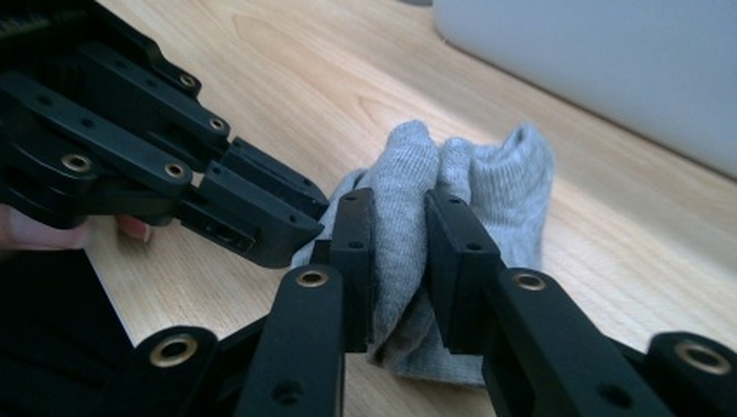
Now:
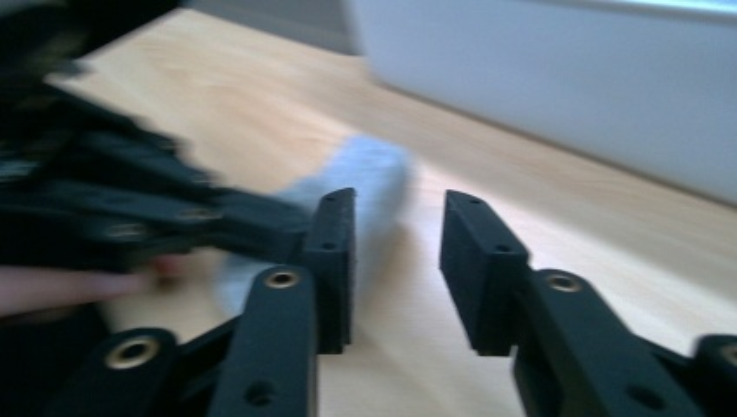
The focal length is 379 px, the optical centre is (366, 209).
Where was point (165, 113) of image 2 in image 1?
[180, 39]
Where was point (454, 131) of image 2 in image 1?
[547, 115]
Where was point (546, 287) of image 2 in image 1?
on the gripper
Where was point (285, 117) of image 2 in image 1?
[332, 66]
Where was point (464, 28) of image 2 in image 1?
out of view
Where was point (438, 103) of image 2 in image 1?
[528, 78]
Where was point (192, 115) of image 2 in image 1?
[213, 46]
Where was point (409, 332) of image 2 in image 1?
hidden
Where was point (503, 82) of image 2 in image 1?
[638, 63]
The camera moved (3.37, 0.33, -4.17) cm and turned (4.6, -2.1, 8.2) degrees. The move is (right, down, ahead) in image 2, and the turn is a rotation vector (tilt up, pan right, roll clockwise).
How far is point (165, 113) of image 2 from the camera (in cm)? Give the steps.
Same point in image 1: (180, 39)
Lens distortion: small
Corrected for the turn = (180, 39) rotated by (-4.6, 2.1, -8.2) degrees = (183, 102)
Parallax in x = 183 − 165 = 18 px
Pixels from centre = 183 − 366 = -183 px
Depth = (focal length × move right − pixels from centre × move ahead) ÷ parallax = (379 × 3.37 − (-183) × (-4.17)) ÷ 18 = (1277.23 − 763.11) ÷ 18 = 514.12 ÷ 18 = 28.6 cm
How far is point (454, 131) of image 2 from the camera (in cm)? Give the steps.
Same point in image 1: (547, 115)
Lens distortion: small
Corrected for the turn = (547, 115) rotated by (-4.6, 2.1, -8.2) degrees = (547, 120)
Parallax in x = 547 − 454 = 93 px
Pixels from centre = 547 − 366 = 181 px
Depth = (focal length × move right − pixels from centre × move ahead) ÷ parallax = (379 × 3.37 − 181 × (-4.17)) ÷ 93 = (1277.23 − (-754.77)) ÷ 93 = 2032 ÷ 93 = 21.8 cm
